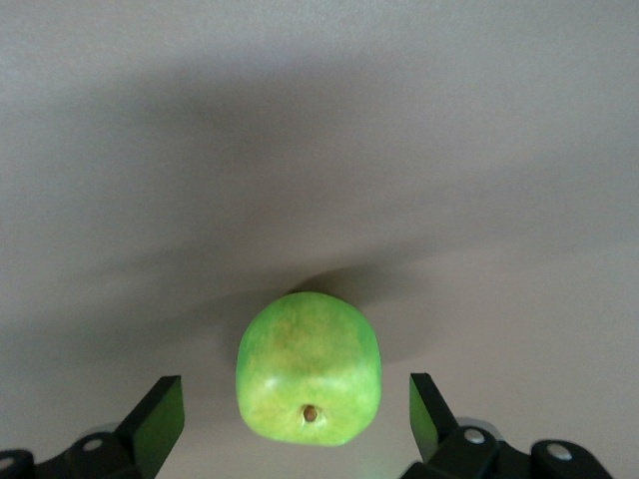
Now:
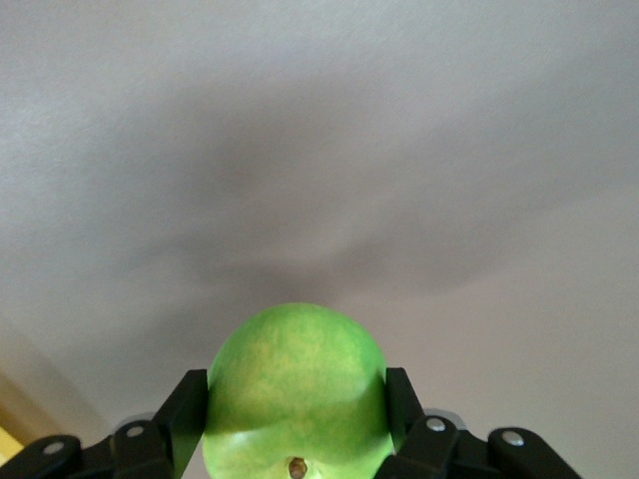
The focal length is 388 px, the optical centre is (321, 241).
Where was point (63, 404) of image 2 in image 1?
out of view
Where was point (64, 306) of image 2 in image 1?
out of view
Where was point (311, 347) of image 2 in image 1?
moved
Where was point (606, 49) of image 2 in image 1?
[355, 25]
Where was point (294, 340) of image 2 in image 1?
moved
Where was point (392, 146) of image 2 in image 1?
[94, 107]
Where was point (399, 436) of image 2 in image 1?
on the gripper
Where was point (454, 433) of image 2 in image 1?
on the gripper
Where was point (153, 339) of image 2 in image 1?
out of view
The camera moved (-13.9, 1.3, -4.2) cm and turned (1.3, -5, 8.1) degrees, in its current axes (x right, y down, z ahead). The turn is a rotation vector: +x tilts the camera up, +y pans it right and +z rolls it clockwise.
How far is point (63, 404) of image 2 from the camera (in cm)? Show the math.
Same point in image 1: out of view, so can't triangulate
Depth by eye ≈ 31.9 cm
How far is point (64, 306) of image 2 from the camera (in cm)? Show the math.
Same point in image 1: out of view, so can't triangulate
Depth by eye ≈ 27.5 cm
